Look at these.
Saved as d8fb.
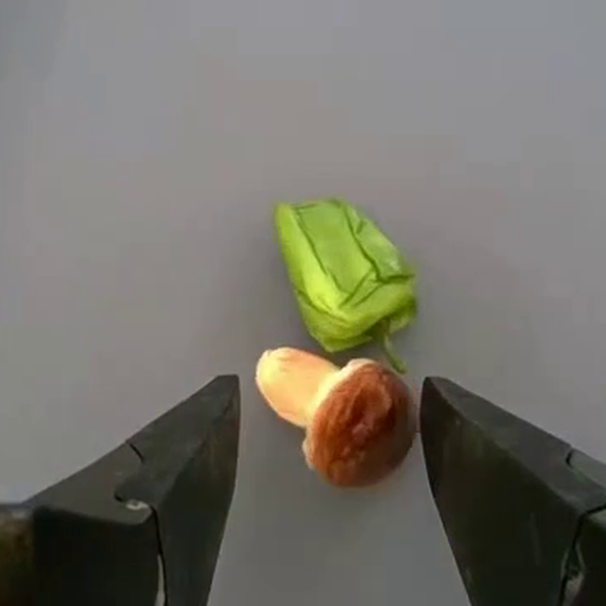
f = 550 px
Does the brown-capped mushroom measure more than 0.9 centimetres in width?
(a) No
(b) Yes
(b)
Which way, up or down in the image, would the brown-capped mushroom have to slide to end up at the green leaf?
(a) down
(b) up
(b)
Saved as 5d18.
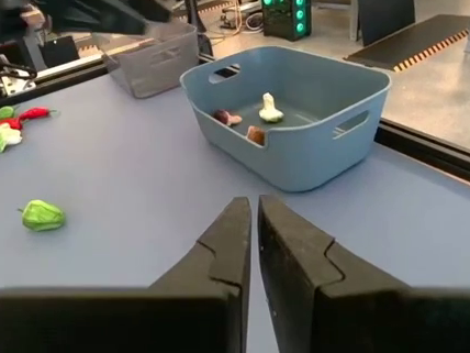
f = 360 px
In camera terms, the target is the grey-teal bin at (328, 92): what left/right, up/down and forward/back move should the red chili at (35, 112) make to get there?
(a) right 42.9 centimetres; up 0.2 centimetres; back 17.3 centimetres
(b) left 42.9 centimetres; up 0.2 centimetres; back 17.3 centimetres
(a)
